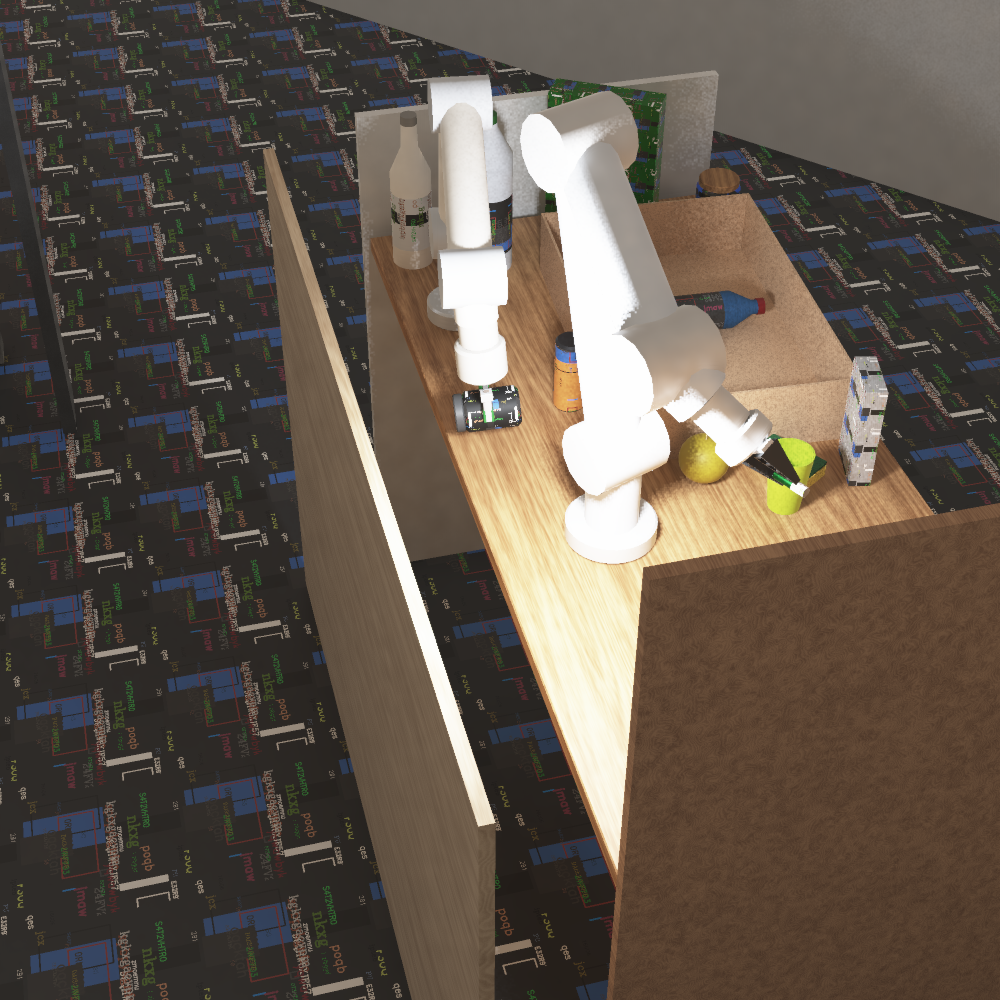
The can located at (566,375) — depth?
approximately 8.9 ft
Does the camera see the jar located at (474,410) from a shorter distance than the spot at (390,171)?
yes
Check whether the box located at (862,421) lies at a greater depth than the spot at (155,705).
no
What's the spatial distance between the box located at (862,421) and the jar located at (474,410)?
approximately 2.0 ft
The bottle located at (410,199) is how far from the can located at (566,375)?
approximately 1.7 ft
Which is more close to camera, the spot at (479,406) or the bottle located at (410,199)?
the spot at (479,406)
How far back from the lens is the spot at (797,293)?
approximately 9.4 ft
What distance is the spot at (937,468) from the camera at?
approximately 13.3 ft
